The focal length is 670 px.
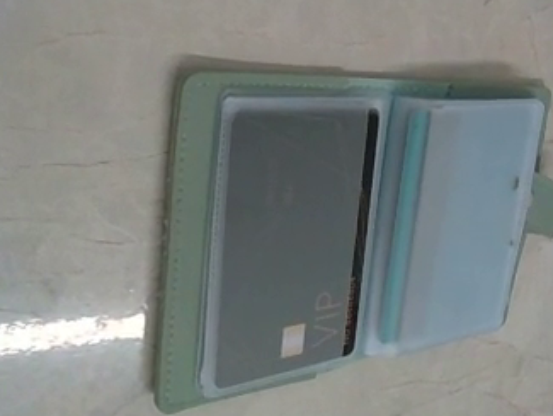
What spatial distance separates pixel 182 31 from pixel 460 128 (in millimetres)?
101

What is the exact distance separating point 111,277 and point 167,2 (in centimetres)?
7.8

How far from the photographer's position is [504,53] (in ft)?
0.804

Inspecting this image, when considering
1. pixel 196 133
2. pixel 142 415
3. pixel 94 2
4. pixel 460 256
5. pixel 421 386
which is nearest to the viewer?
pixel 94 2

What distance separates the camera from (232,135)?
7.56 inches

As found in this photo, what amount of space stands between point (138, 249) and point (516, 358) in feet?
0.648

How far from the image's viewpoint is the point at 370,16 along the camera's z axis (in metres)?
0.209

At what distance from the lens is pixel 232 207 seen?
19.7cm

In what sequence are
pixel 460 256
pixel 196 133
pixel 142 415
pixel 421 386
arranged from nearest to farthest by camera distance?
pixel 196 133
pixel 142 415
pixel 460 256
pixel 421 386

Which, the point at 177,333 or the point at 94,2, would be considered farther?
the point at 177,333

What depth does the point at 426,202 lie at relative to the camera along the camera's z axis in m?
0.230

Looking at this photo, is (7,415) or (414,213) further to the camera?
(414,213)

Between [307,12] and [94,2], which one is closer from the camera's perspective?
[94,2]

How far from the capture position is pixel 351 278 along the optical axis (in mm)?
228

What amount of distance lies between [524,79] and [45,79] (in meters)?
0.180

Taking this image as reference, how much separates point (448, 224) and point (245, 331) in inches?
3.20

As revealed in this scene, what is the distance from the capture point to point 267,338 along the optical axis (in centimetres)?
21.8

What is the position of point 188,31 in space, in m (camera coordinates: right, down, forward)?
(-0.024, -0.048, 0.180)

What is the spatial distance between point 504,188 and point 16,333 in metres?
0.169

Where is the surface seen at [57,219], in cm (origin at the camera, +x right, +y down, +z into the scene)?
(-5.8, 0.3, 17.9)

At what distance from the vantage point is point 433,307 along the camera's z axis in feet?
0.819

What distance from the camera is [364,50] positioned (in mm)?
212

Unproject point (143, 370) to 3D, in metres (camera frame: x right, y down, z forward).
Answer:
(-0.040, 0.049, 0.209)
